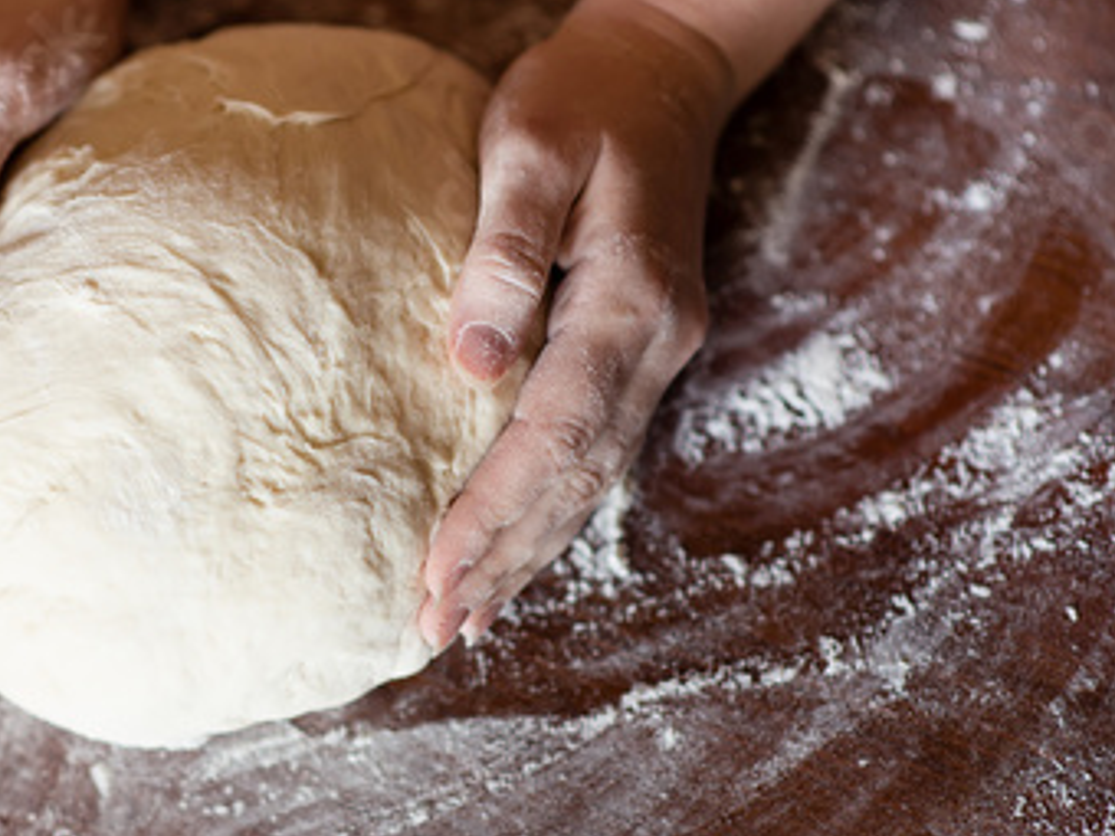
Operator: Depth to the raw dough near 208,388, please. Report lengths in m. Reply in plain English.
Robot: About 0.374 meters from the camera.
